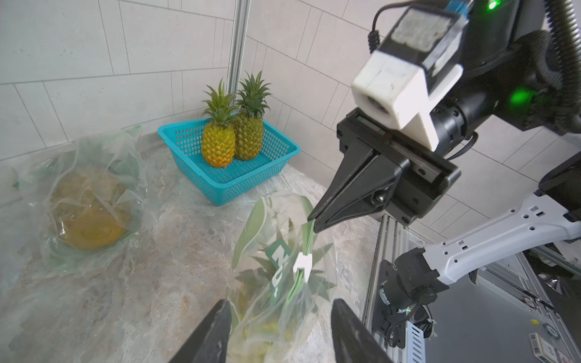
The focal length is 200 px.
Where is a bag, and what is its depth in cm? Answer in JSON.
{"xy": [85, 191], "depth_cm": 31.8}
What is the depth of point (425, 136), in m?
0.150
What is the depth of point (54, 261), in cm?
34.7
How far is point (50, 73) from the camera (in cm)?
37.2
